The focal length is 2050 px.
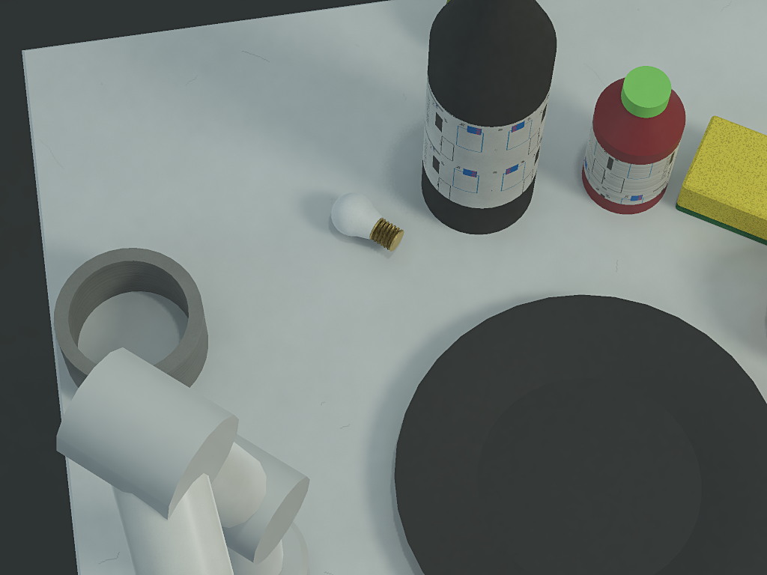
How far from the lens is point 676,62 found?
1.43 m

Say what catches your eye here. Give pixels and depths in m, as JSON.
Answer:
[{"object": "plate", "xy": [585, 448], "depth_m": 1.306}, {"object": "bulb", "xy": [364, 221], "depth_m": 1.349}]

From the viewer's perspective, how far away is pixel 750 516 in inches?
50.35

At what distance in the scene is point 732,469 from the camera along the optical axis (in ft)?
4.25

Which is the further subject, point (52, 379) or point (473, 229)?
point (52, 379)

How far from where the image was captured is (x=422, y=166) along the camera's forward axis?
135.8 cm

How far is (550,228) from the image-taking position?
1.38 metres

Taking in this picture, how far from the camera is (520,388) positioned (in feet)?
4.33

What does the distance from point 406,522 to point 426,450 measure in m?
0.05

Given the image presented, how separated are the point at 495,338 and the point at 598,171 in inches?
5.14

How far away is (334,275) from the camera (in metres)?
1.36

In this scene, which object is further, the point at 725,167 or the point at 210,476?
the point at 725,167

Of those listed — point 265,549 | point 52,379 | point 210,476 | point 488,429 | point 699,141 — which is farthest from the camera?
point 52,379

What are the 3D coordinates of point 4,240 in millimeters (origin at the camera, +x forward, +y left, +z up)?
(2323, 429, 53)

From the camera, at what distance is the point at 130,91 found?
1.42 meters

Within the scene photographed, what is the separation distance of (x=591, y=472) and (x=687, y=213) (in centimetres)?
19.8

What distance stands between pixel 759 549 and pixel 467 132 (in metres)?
0.32

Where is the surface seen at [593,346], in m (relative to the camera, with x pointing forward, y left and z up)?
(1.329, -0.136, -0.038)
